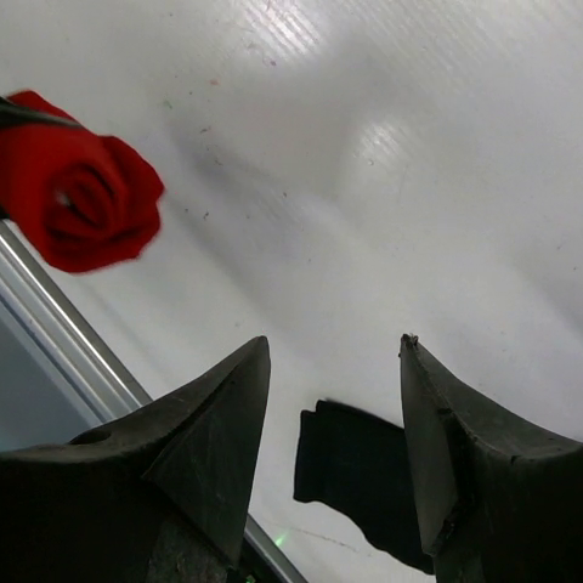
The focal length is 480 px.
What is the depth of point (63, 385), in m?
0.452
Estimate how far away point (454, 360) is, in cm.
25.5
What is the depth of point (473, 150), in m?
0.213
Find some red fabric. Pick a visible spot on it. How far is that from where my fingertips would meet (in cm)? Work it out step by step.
Where the fingertips would meet: at (332, 348), depth ≈ 14.9 cm
Red fabric: at (77, 188), depth ≈ 16.7 cm
Ahead = object depth − fingertip depth = 16.7 − 14.9 = 1.8 cm
Right of the fingertips ≈ -9.1 cm
Down from the fingertips ≈ -5.4 cm
Straight-line distance = √(ahead² + right² + down²) = √(1.8² + (-9.1)² + (-5.4)²) = 10.7 cm
